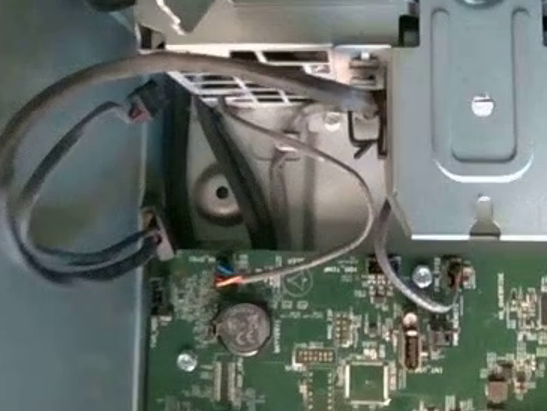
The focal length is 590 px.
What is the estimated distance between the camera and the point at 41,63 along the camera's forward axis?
0.548 feet

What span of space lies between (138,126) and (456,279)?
139 mm

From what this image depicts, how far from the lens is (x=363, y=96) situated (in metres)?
0.163

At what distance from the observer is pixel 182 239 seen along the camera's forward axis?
0.261 m

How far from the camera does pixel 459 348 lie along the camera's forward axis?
233mm

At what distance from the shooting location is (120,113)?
0.606 ft

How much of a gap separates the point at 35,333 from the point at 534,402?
182mm

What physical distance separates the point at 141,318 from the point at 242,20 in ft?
0.435

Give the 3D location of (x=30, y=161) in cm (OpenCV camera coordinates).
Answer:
(-6.0, -1.1, 15.0)

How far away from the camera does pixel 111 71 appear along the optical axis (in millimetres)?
143

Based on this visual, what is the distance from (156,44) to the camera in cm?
17.5

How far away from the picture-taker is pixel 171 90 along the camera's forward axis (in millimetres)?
261

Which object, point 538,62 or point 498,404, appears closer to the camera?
point 538,62

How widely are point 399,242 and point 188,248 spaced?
91 mm

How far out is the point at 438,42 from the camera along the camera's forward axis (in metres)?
0.156

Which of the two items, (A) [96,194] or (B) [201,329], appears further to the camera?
(B) [201,329]

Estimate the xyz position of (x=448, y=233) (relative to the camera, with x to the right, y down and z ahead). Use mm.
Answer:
(47, 7, 155)

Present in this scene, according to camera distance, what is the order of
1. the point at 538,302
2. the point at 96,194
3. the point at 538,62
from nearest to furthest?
1. the point at 538,62
2. the point at 96,194
3. the point at 538,302

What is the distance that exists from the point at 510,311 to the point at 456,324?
0.022 metres

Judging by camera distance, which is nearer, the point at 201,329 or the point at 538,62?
the point at 538,62

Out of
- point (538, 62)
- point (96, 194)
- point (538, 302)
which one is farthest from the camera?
point (538, 302)

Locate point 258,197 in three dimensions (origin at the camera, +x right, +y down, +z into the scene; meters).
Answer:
(-0.006, -0.004, 0.258)

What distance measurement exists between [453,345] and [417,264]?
35 mm
